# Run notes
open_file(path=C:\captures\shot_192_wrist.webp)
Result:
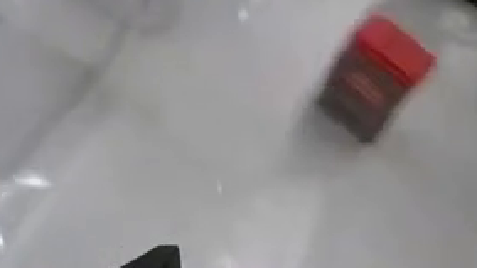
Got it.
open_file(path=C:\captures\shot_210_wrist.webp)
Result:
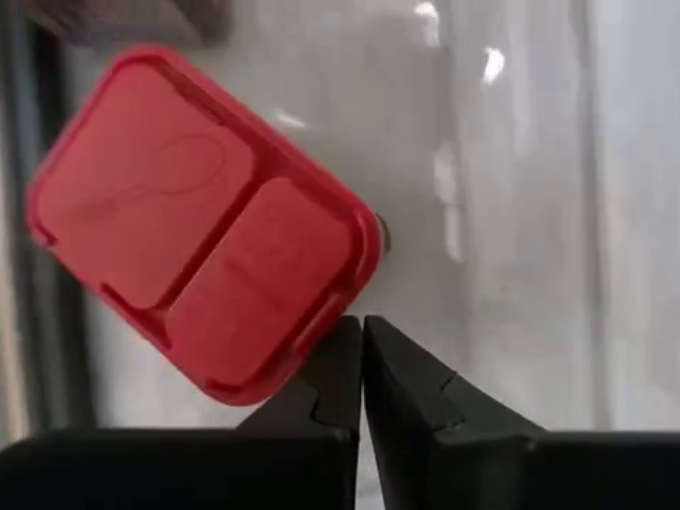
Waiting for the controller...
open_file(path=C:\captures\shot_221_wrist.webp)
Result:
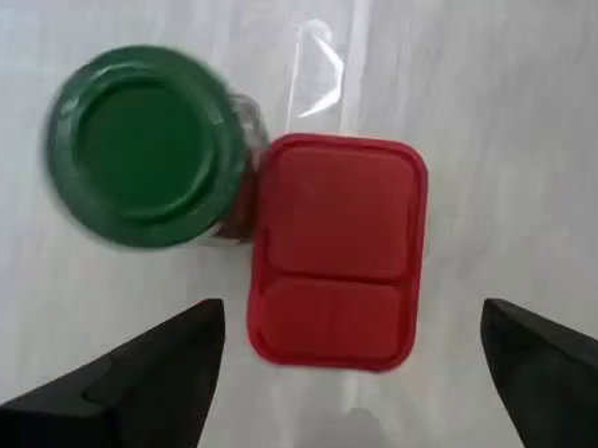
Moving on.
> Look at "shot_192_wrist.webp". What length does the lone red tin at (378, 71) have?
That's around 92 mm.
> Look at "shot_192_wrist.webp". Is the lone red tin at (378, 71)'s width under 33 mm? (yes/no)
no
